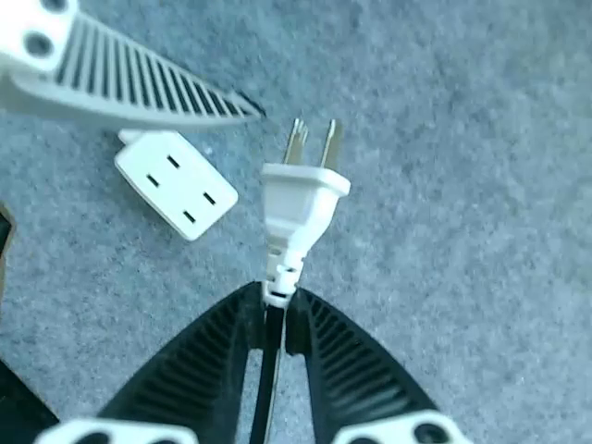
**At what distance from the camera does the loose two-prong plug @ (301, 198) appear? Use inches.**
Roughly 4.7 in from the viewpoint.

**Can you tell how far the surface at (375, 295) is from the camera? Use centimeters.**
Somewhere near 21.2 cm.

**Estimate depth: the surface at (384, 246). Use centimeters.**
Its depth is about 20.9 cm.

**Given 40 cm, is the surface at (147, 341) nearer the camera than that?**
Yes

